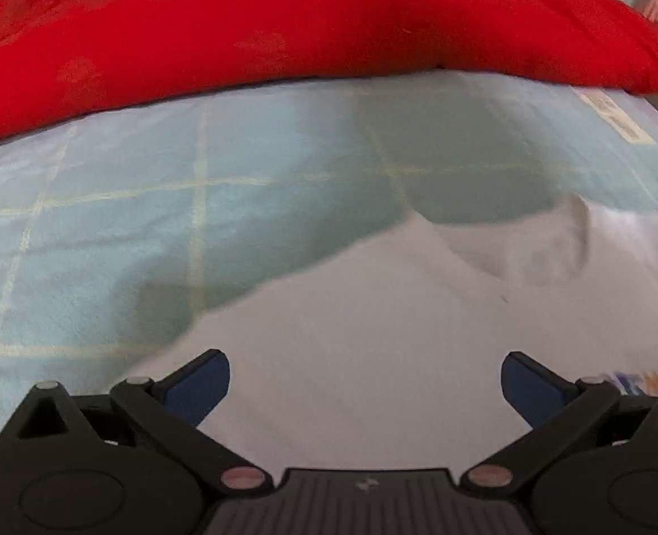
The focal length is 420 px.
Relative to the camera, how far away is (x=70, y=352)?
21.0 centimetres

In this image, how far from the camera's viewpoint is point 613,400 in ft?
0.24

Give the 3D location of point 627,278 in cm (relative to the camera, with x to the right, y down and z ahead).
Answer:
(22.0, 0.9, 25.5)

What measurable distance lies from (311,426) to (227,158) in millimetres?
226

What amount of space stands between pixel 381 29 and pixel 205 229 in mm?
287

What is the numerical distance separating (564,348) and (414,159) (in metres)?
0.20

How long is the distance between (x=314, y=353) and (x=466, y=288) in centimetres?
10.0

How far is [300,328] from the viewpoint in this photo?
0.22 metres

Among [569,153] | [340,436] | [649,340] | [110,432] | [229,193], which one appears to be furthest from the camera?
[569,153]

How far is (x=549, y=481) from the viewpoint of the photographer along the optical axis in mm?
54

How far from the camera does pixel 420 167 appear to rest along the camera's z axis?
0.33 metres

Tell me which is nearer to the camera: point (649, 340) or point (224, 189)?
point (649, 340)

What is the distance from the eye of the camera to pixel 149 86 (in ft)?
1.19

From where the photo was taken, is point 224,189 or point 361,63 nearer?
point 224,189

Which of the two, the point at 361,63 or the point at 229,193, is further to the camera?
the point at 361,63

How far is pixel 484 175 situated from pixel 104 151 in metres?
0.34

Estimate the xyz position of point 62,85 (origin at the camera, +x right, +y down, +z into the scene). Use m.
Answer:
(-0.274, -0.179, 0.332)

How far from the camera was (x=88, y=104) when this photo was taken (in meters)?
0.35

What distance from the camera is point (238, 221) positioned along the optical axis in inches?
11.11

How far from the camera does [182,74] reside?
0.36 meters

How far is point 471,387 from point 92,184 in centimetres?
31.5

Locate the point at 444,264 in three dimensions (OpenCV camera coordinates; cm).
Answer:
(7.1, -0.2, 25.1)

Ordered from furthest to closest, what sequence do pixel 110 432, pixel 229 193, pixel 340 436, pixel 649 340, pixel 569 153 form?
1. pixel 569 153
2. pixel 229 193
3. pixel 649 340
4. pixel 340 436
5. pixel 110 432
